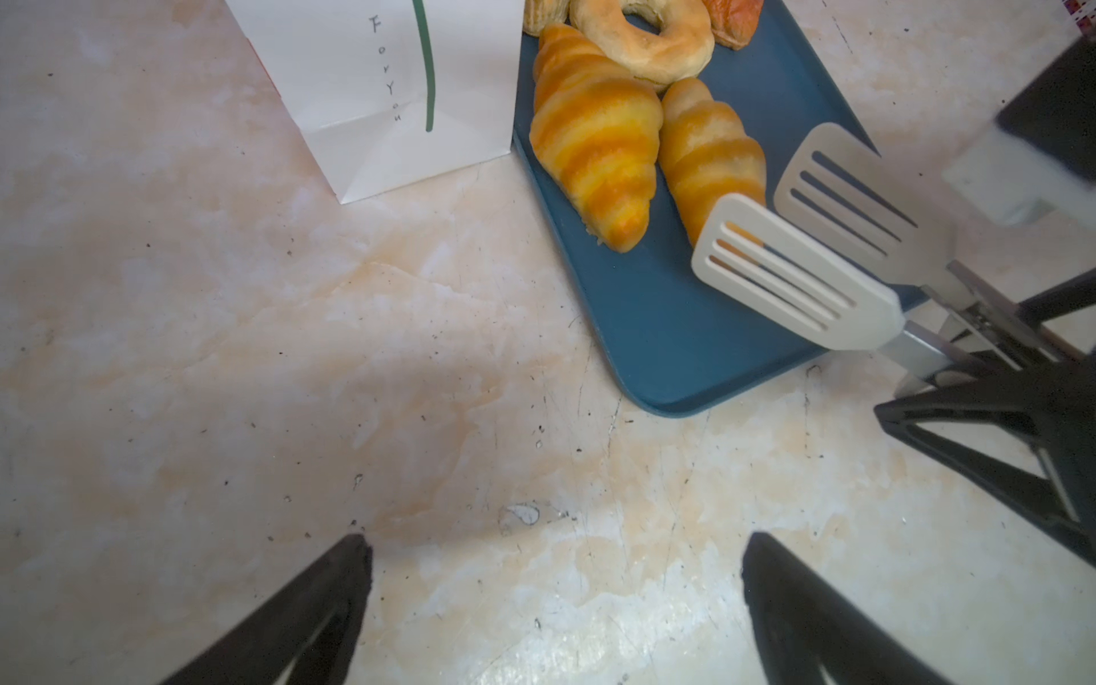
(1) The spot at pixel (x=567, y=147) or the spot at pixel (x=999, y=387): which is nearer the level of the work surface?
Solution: spot at pixel (x=567, y=147)
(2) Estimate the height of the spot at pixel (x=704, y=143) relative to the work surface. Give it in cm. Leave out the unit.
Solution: 3.8
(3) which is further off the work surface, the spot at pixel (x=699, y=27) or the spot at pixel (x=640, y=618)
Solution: spot at pixel (x=699, y=27)
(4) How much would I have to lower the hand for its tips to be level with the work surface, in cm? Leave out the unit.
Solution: 11.1
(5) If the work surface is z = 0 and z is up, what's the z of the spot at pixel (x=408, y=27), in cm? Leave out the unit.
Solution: 9.0
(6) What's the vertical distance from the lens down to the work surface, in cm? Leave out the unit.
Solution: 21.5
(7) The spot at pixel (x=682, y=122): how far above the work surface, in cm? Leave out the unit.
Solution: 3.5
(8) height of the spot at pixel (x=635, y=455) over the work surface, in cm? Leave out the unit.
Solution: 0.0
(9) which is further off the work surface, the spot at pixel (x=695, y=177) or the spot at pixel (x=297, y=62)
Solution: spot at pixel (x=297, y=62)
